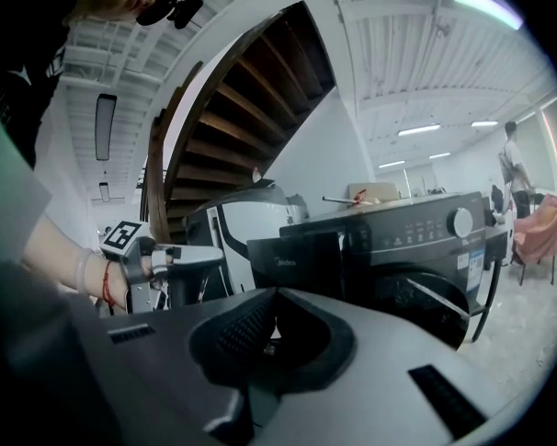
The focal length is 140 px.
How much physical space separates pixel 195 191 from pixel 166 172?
0.407 metres

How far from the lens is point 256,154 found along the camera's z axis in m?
1.741

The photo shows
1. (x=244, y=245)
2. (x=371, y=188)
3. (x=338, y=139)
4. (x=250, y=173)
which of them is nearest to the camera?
(x=244, y=245)

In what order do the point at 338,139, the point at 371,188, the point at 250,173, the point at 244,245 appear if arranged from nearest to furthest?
the point at 244,245, the point at 371,188, the point at 338,139, the point at 250,173

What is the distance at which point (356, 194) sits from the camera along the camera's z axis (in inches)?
57.98

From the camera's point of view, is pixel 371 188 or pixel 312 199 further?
pixel 312 199

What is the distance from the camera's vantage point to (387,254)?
26.7 centimetres

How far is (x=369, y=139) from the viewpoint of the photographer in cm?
314.8

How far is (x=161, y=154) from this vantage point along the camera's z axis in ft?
3.758

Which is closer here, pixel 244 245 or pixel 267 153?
pixel 244 245

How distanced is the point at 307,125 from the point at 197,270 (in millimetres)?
2112

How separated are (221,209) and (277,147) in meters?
1.578

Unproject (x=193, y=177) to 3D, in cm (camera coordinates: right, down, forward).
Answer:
(-88.4, -47.6, 126.3)

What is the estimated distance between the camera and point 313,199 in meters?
1.783

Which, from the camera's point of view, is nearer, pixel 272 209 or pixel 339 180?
pixel 272 209

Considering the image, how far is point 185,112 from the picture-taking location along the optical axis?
2.930 feet

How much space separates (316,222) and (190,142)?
4.349 feet

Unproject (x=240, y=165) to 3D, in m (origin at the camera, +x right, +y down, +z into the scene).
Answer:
(-0.476, -0.710, 1.613)

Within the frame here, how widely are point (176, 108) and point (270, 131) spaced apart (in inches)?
41.56

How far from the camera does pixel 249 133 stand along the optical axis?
4.646 ft

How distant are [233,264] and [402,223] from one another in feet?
2.280

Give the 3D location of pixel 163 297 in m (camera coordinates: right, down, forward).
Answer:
(-0.157, 0.102, 0.142)

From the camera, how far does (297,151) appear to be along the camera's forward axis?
69.85 inches
